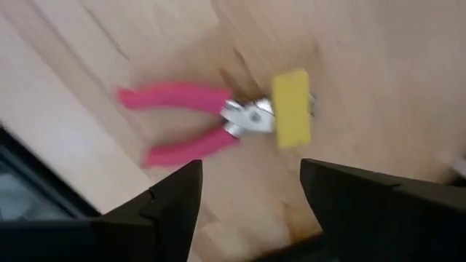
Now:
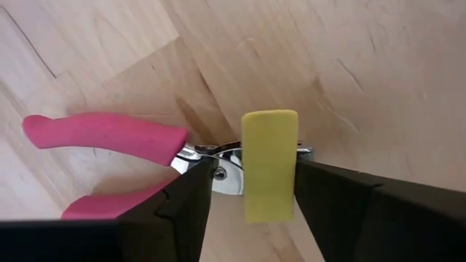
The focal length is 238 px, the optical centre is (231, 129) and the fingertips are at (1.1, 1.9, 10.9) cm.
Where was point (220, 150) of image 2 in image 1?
[255, 101]
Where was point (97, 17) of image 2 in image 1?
[160, 13]
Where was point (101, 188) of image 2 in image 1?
[161, 140]
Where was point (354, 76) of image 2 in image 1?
[340, 42]
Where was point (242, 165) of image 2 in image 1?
[273, 111]
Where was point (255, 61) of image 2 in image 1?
[275, 39]
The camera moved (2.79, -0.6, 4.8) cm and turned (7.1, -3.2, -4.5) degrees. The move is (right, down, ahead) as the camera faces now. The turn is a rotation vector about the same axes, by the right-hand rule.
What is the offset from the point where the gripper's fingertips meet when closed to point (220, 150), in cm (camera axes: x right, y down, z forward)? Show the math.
Match in image 1: (255, 101)
Lens distortion: small
Without the rotation = (255, 101) rotated by (-7.1, 3.2, 4.5) degrees = (269, 133)
Shift in x = 269 - 220 = 49 px
Pixels from centre = 269 - 231 = 38 px
Depth = (focal length · move right - pixels from centre · move ahead) / shift = (238 · 2.79 - 38 · 4.8) / 49 = (664.02 - 182.4) / 49 = 481.62 / 49 = 9.8 cm
Right of the camera = (x - centre x) · depth / focal length = (220 - 231) · 9.8 / 238 = -0.5 cm
Down from the camera = (y - centre y) · depth / focal length = (150 - 129) · 9.8 / 238 = 0.9 cm
Offset = (right, down, depth) - fingertips = (-0.5, 0.9, 9.8) - (1.1, 1.9, 10.9) = (-1.6, -1.0, -1.1) cm
If I closed now, would that point be between the fingertips? maybe
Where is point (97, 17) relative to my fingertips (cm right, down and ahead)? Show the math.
Match in image 1: (160, 13)
Lens distortion: small
Without the rotation = (160, 13) rotated by (-7.1, 3.2, 4.5) degrees = (185, 45)
Shift in x = 185 - 97 = 88 px
Pixels from centre = 185 - 231 = -46 px
Depth = (focal length · move right - pixels from centre · move ahead) / shift = (238 · 2.79 - (-46) · 4.8) / 88 = (664.02 - (-220.8)) / 88 = 884.82 / 88 = 10.1 cm
Right of the camera = (x - centre x) · depth / focal length = (97 - 231) · 10.1 / 238 = -5.7 cm
Down from the camera = (y - centre y) · depth / focal length = (17 - 129) · 10.1 / 238 = -4.8 cm
Offset = (right, down, depth) - fingertips = (-5.7, -4.8, 10.1) - (1.1, 1.9, 10.9) = (-6.8, -6.7, -0.8) cm
If I closed now, would that point be between the fingertips? no
